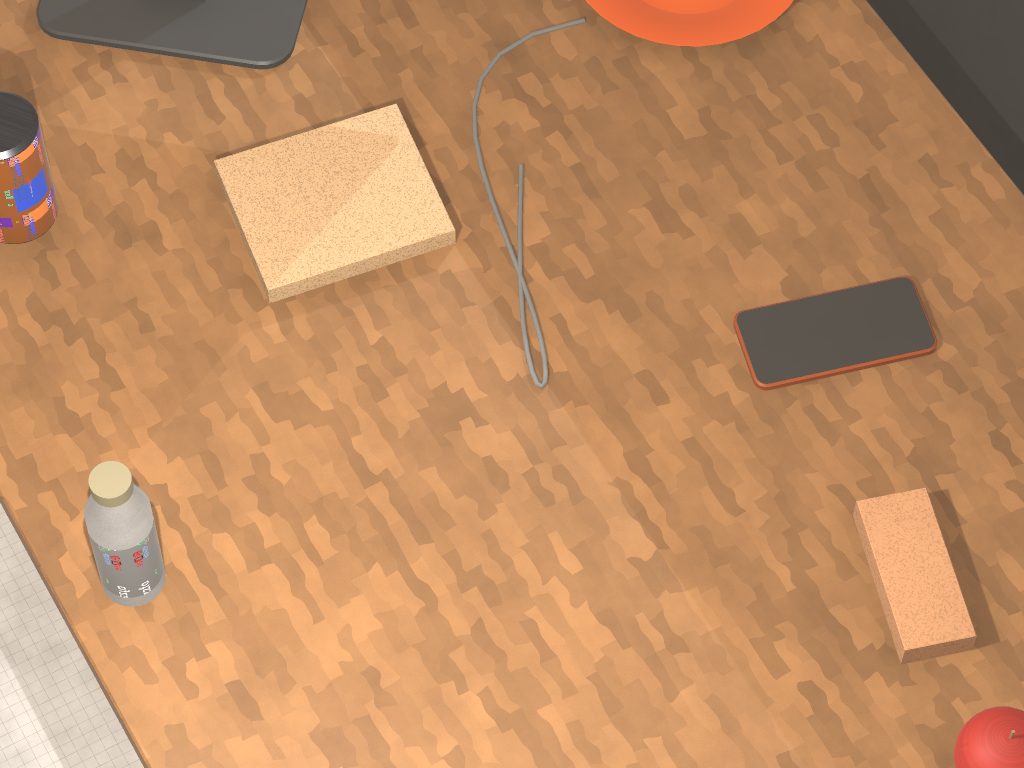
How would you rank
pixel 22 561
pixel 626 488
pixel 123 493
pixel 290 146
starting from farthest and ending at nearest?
1. pixel 22 561
2. pixel 290 146
3. pixel 626 488
4. pixel 123 493

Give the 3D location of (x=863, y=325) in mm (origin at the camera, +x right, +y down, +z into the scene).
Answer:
(275, -46, 2192)

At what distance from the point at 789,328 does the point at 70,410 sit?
0.562m

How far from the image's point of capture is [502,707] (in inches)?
79.97

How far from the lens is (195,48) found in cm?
232.7

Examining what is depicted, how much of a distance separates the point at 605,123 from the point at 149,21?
39.2 cm

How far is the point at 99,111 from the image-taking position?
7.562ft

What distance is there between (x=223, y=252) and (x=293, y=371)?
126mm

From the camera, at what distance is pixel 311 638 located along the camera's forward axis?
2.059m

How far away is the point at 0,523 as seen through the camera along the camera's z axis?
3.026m

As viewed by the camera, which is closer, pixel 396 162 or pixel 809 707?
pixel 809 707

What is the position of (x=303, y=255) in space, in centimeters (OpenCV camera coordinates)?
(-16.4, -10.1, 220.9)

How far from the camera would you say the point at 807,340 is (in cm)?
218.5

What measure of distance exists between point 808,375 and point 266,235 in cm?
44.1

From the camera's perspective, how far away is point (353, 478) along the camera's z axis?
6.983ft

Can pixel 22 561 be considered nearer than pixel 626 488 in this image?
No

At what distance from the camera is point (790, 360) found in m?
2.175
